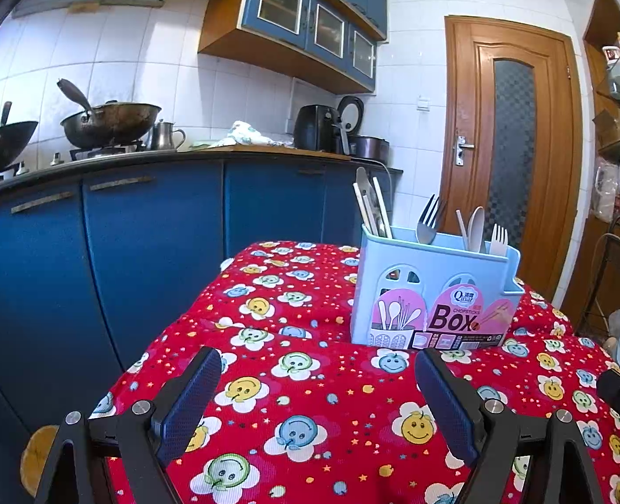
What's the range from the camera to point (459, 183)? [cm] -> It's about 138.3 centimeters away.
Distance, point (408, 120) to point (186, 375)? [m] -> About 1.796 meters.
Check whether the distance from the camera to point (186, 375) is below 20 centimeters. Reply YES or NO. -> YES
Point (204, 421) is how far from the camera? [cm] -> That's 15.4 centimeters.
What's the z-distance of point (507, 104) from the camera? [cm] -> It's 108.1 centimeters away.
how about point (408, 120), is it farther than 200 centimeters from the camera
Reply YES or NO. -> NO
